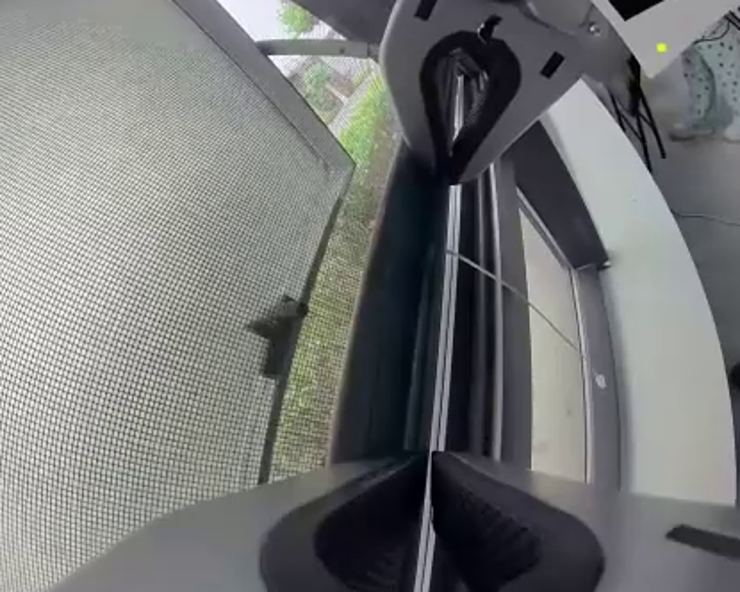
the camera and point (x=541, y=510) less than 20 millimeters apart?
No

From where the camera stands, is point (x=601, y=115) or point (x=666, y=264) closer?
point (x=666, y=264)

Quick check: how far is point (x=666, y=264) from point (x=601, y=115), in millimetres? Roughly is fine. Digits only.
895

